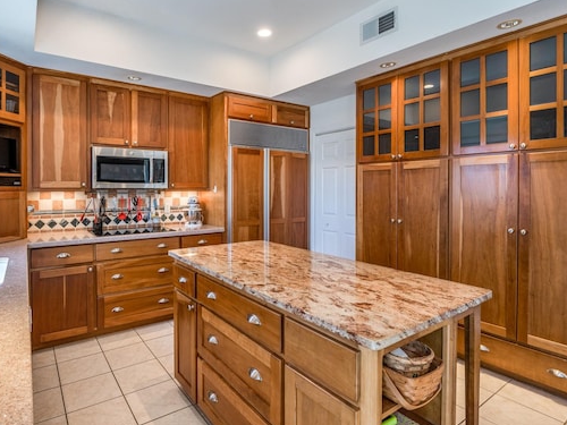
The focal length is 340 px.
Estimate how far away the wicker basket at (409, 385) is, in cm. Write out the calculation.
Edge pixels: (382, 384), (441, 384)
Physical span ≈ 19.9 cm
Span in the image = 441 − 382 = 59 px
Depth = focal length × physical span / span in the image = 340 × 19.9 / 59 = 114.7 cm
